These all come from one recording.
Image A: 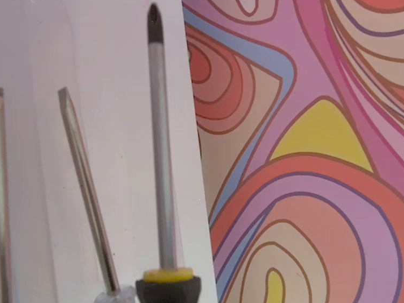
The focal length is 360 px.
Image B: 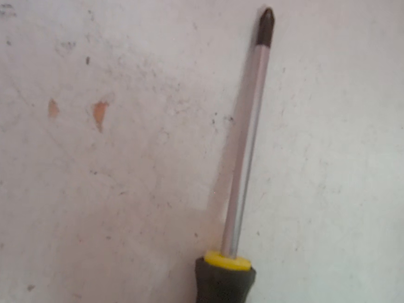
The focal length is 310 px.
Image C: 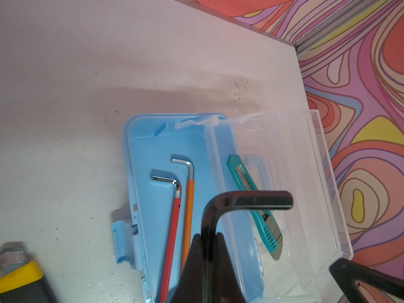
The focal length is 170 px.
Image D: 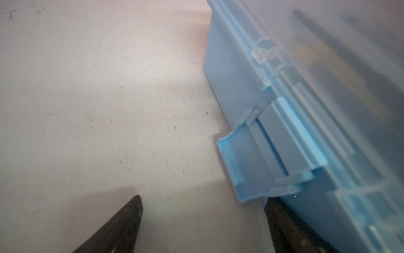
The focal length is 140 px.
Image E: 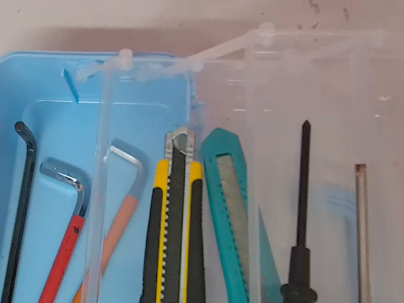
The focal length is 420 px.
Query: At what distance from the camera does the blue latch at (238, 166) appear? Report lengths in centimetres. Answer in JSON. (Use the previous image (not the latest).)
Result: {"result_cm": 11.6}
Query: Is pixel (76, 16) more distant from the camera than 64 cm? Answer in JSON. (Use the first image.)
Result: {"result": false}
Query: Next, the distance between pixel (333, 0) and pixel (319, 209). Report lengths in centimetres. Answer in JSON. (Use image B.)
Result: {"result_cm": 6.9}
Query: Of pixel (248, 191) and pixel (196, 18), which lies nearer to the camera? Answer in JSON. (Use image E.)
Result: {"result": "pixel (248, 191)"}
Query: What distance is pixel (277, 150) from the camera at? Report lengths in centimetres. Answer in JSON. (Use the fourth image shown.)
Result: {"result_cm": 7.6}
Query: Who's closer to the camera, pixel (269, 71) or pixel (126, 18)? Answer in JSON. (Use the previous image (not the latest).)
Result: {"result": "pixel (269, 71)"}
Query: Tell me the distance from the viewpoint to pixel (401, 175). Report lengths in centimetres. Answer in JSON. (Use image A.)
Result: {"result_cm": 38.9}
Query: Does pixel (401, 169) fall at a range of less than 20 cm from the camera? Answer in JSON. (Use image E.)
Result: {"result": false}
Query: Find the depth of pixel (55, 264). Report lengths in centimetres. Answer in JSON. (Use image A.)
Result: {"result_cm": 23.9}
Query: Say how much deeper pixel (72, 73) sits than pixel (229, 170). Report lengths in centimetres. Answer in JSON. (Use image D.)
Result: {"result_cm": 2.0}
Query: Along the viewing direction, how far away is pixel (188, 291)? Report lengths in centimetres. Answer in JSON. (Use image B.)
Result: {"result_cm": 9.8}
